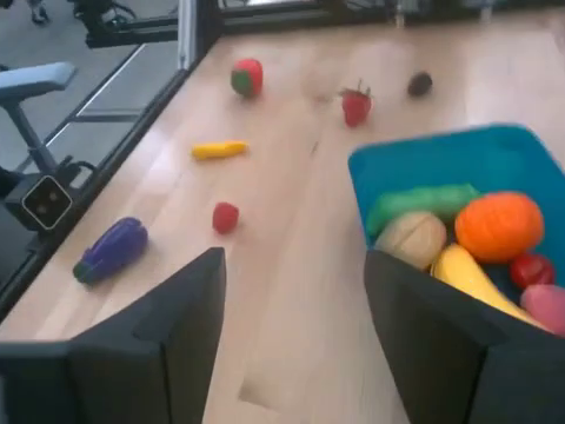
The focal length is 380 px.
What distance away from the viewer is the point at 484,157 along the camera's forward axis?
30.4 centimetres

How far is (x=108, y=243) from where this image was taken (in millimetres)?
336

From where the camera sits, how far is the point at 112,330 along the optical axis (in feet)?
0.195

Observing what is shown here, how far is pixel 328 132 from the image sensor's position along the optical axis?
433 millimetres

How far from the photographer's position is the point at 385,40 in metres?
0.552

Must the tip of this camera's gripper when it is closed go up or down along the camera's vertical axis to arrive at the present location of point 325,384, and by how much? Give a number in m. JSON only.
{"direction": "down", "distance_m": 0.095}

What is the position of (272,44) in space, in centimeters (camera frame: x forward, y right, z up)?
(61.8, -1.7, 27.0)

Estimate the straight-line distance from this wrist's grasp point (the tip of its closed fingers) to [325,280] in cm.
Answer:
20.1

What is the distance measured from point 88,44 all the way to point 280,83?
1.634ft

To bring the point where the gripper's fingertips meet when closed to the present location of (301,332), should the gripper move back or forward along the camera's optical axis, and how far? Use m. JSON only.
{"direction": "forward", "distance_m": 0.170}

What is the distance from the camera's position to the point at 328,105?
0.467 m

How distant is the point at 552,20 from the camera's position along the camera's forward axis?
0.502 metres

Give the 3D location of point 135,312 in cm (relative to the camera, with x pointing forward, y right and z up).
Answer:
(6.6, -2.6, -1.8)

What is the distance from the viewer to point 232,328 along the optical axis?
11.51 inches

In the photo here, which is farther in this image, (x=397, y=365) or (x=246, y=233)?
(x=246, y=233)

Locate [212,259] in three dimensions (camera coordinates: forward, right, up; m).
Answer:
(0.094, -0.017, -0.012)

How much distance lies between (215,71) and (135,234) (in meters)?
0.344

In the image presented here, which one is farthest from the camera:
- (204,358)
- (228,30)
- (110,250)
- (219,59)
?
(228,30)

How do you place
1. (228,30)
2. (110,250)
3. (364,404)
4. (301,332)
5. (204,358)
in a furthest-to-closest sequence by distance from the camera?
(228,30), (110,250), (301,332), (364,404), (204,358)

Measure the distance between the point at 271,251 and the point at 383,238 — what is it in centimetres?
10.0

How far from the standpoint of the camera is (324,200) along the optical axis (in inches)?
14.32

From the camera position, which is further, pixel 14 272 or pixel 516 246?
pixel 14 272

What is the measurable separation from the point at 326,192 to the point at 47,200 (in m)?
0.285

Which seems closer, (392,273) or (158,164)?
(392,273)

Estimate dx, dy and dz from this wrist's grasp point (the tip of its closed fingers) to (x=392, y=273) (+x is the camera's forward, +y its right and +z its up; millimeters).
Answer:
(-18, 21, 4)

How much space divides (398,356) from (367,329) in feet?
0.634

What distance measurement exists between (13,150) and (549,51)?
2734mm
